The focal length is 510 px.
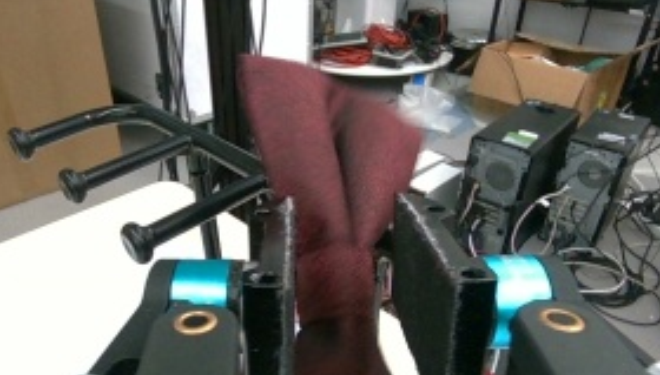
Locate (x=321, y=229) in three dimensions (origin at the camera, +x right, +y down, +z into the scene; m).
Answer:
(-0.002, 0.010, 0.115)

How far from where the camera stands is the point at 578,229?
1.51 meters

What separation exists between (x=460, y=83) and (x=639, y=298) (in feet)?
5.59

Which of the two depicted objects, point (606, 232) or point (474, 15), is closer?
point (606, 232)

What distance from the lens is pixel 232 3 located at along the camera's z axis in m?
1.10

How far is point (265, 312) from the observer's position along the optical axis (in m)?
0.07

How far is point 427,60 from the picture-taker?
2862 millimetres

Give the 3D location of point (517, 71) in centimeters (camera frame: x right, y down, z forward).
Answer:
(80.6, -49.7, 231.5)

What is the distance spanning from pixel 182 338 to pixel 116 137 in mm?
1990

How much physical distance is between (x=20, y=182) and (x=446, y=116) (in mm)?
1795

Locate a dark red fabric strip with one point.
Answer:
(326, 140)

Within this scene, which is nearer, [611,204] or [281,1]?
[611,204]

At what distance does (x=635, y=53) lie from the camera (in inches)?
90.90

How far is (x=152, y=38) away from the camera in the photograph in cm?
200.1

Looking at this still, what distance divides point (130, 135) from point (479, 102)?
5.253ft

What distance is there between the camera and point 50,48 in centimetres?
160.3

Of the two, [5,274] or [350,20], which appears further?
[350,20]

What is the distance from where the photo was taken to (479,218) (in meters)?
1.49
